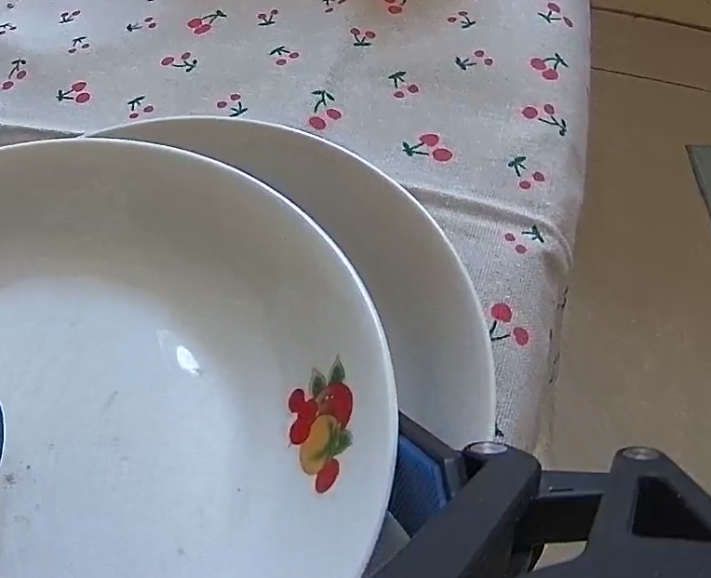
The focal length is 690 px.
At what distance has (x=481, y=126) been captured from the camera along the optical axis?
0.789 feet

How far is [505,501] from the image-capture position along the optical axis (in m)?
0.085

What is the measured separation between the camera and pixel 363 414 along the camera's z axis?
12.6 cm

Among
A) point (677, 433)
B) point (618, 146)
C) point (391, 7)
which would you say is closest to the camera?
point (391, 7)

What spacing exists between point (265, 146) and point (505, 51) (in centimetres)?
12.1

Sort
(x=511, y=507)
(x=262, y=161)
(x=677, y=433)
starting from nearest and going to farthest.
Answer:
(x=511, y=507) → (x=262, y=161) → (x=677, y=433)

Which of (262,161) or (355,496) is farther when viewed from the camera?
(262,161)

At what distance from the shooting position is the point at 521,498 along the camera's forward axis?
0.289ft

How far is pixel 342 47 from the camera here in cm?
26.7

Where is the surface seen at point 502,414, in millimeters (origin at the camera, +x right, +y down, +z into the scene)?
(41, 34, 183)

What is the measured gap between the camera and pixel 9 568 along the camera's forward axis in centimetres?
12.7

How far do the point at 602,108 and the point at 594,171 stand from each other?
0.132 m

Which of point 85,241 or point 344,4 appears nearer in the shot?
point 85,241

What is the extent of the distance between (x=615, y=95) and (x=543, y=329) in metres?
0.933

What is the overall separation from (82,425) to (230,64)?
175 mm

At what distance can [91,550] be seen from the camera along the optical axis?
0.428 ft

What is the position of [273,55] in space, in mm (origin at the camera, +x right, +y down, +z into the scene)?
(-31, -95, 271)

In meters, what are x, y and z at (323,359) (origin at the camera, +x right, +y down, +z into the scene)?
(-0.006, 0.014, 0.138)

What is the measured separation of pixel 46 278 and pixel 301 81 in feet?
0.447

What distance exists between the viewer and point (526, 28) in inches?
10.52

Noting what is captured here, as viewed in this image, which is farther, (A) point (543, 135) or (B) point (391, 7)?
(B) point (391, 7)

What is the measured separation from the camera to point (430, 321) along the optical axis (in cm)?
15.8

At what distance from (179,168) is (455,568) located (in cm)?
11.6
